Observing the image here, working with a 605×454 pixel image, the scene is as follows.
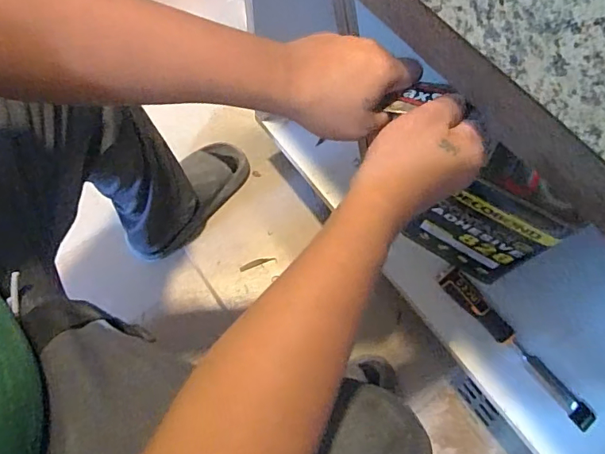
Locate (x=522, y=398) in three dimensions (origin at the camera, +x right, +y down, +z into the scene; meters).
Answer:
(0.318, 0.247, 0.709)

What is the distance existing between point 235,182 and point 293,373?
703mm

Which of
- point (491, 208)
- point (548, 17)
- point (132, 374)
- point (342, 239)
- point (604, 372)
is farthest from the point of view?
point (604, 372)

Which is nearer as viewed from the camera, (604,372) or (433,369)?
(604,372)

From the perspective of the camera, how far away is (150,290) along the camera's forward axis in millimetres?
898

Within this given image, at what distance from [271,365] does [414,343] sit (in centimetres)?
63.0

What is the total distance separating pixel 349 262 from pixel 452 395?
643mm

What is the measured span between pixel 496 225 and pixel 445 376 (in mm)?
373

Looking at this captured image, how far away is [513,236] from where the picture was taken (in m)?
0.595

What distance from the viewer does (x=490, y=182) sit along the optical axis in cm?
53.0

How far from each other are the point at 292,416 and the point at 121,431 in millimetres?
146

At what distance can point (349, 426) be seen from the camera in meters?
0.343

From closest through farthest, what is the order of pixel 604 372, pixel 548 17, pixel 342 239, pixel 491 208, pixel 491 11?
pixel 548 17 < pixel 491 11 < pixel 342 239 < pixel 491 208 < pixel 604 372

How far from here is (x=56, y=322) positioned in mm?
386

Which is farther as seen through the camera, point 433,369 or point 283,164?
point 283,164

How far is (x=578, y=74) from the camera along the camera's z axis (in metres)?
0.244

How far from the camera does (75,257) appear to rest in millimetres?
902

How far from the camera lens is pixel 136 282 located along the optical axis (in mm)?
903

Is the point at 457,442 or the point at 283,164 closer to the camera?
the point at 457,442

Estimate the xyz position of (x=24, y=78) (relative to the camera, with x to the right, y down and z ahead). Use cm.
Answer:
(-18.1, -9.7, 29.8)

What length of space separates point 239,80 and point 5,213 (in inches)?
11.33

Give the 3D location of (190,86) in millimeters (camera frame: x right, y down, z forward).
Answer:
(-80, -101, 330)

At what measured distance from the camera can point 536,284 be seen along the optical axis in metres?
0.757
